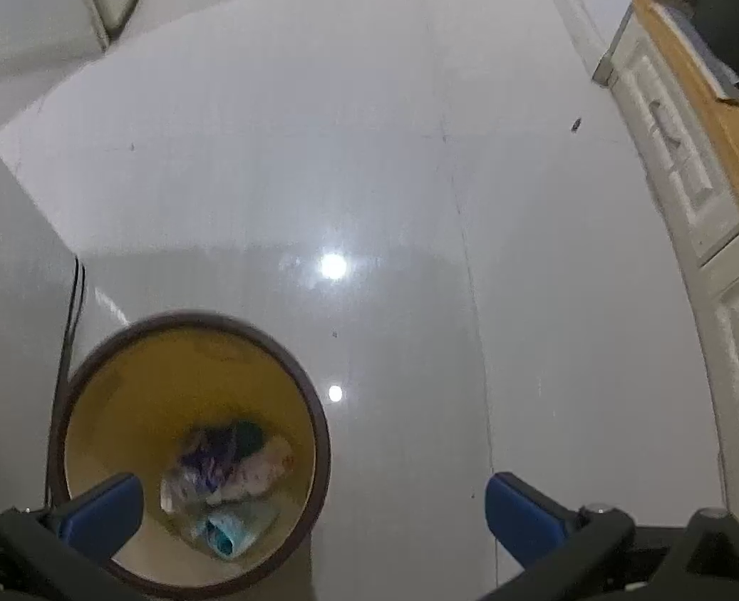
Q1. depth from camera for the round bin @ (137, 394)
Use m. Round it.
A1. 0.51 m.

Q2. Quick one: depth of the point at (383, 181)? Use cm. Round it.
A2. 86 cm.

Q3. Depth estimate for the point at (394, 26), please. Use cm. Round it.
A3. 105 cm.

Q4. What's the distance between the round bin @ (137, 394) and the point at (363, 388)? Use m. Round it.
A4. 0.31 m.

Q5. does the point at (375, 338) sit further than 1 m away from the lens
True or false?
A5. False.

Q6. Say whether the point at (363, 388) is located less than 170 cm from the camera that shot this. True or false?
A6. True.

